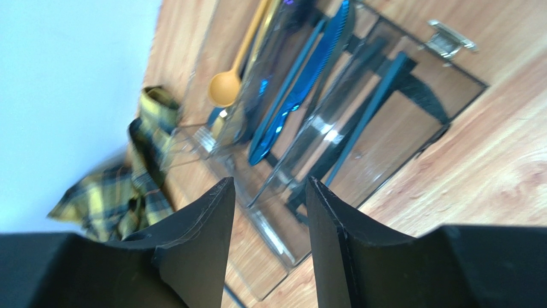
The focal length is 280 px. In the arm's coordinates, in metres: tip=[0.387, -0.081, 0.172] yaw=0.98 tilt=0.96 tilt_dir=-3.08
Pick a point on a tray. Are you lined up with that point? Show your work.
Tray: pixel (449, 112)
Where the gripper would land if lowered vertically: (375, 149)
Offset right in the picture ~ 0.059 m
Offset up in the picture ~ 0.036 m
Picture right, in the arm's axes = (cos(yaw), sin(yaw)) = (cos(0.98), sin(0.98)) = (0.557, 0.830)
Picture up, in the arm's axes = (-sin(yaw), cos(yaw)) = (-0.830, 0.557)
Move = offset right * picture right + offset up * picture up = 0.059 * (0.557, 0.830) + 0.036 * (-0.830, 0.557) = (0.003, 0.069) m
New position = tip + move = (0.387, -0.081) + (0.003, 0.069) = (0.390, -0.012) m
Length of the move = sqrt(0.003**2 + 0.069**2) = 0.069 m
Lined up (within 0.02 m)? 0.069 >= 0.02, so no
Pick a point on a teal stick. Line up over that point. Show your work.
Teal stick: pixel (366, 116)
Where the gripper would land if lowered vertically: (375, 149)
Offset right in the picture ~ -0.010 m
Offset up in the picture ~ 0.032 m
Picture right, in the arm's axes = (cos(yaw), sin(yaw)) = (cos(0.98), sin(0.98)) = (0.557, 0.830)
Picture up, in the arm's axes = (-sin(yaw), cos(yaw)) = (-0.830, 0.557)
Move = offset right * picture right + offset up * picture up = -0.010 * (0.557, 0.830) + 0.032 * (-0.830, 0.557) = (-0.032, 0.010) m
New position = tip + move = (0.387, -0.081) + (-0.032, 0.010) = (0.355, -0.071) m
Length of the move = sqrt((-0.032)**2 + 0.010**2) = 0.034 m
Already lined up (within 0.02 m)? 0.034 >= 0.02, so no
